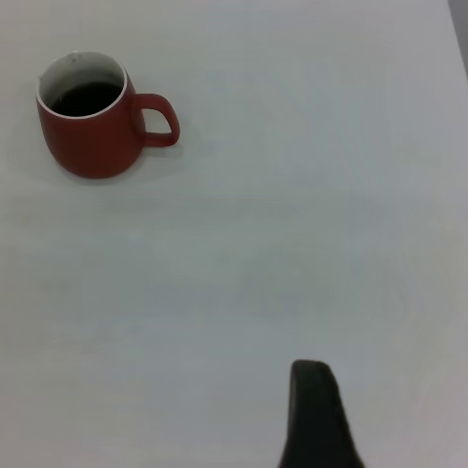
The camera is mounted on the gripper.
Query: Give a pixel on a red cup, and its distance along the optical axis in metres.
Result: x=95, y=136, 0.515 m
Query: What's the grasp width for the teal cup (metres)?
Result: Not visible.
